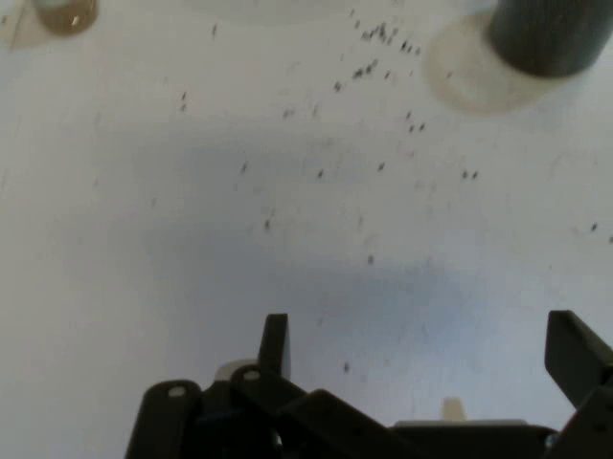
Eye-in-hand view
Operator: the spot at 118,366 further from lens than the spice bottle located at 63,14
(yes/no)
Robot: No
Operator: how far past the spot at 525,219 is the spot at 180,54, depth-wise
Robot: ~6.2 cm
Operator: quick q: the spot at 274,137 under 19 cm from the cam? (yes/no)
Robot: No
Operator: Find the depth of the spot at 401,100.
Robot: ~33.4 cm
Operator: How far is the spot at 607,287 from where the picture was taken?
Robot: ~28.2 cm
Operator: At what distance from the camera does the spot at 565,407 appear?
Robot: ~26.2 cm
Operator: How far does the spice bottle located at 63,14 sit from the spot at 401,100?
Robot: ~22.5 cm
